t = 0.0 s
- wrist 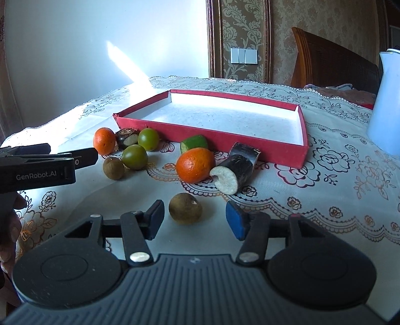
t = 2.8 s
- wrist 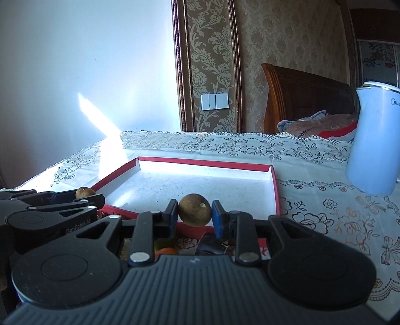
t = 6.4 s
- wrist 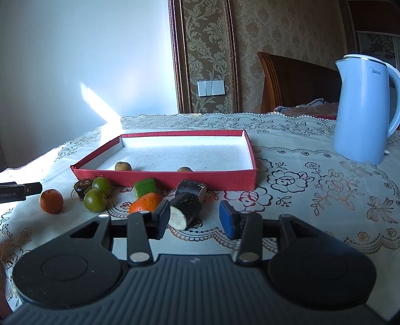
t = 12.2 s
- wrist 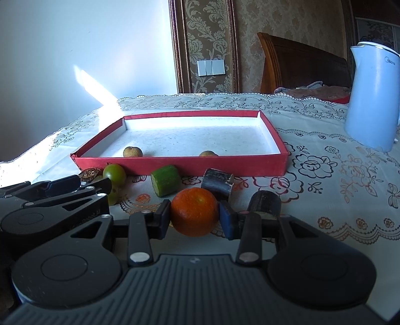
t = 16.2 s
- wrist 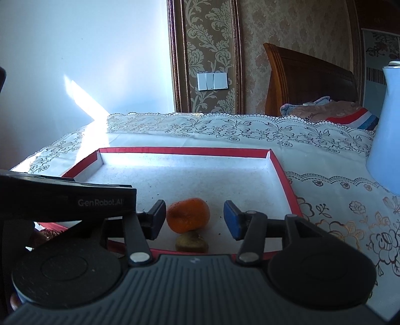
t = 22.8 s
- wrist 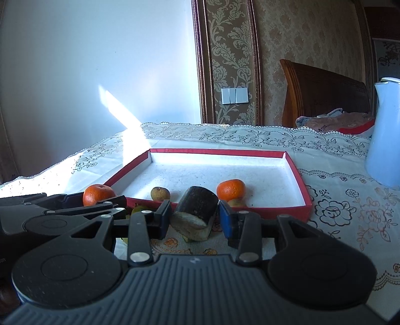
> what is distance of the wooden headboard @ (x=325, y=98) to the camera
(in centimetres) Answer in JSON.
{"value_cm": 119.3}
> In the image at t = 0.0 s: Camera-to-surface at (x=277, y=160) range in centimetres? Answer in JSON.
{"value_cm": 22.9}
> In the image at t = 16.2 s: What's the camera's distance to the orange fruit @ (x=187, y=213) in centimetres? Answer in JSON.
{"value_cm": 16.7}
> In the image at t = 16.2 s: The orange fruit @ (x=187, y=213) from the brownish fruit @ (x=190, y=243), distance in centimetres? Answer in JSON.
{"value_cm": 3.0}
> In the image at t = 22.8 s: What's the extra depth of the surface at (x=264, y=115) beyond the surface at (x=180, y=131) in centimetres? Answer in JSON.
{"value_cm": 48.3}
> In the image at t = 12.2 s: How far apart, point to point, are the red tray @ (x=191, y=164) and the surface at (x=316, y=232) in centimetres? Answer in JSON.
{"value_cm": 17.6}
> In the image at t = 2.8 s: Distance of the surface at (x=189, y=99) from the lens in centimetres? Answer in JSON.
{"value_cm": 95.4}
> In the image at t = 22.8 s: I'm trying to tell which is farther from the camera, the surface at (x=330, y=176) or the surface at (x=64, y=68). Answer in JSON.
{"value": "surface at (x=64, y=68)"}
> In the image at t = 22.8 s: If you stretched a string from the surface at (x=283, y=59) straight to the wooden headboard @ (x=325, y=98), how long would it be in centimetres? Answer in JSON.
{"value_cm": 50.3}
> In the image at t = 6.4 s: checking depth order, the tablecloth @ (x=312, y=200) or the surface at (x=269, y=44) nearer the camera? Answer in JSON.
{"value": "tablecloth @ (x=312, y=200)"}
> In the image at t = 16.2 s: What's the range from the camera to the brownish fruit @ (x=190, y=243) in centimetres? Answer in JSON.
{"value_cm": 14.5}
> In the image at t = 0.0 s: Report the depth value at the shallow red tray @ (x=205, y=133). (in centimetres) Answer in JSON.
{"value_cm": 24.5}
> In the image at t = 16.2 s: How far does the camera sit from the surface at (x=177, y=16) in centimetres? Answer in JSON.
{"value_cm": 69.0}
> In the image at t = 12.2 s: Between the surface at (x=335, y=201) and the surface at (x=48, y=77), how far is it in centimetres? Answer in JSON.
{"value_cm": 116.5}
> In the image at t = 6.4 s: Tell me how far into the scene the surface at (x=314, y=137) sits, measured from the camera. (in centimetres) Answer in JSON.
{"value_cm": 41.7}
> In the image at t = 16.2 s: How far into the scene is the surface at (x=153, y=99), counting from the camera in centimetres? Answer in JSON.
{"value_cm": 88.3}
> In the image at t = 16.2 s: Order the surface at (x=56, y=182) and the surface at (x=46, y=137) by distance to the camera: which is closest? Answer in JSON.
{"value": "surface at (x=56, y=182)"}
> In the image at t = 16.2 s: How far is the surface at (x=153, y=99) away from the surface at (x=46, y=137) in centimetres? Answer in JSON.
{"value_cm": 61.2}
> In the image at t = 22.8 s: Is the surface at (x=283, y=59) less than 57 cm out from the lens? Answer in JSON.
{"value": false}
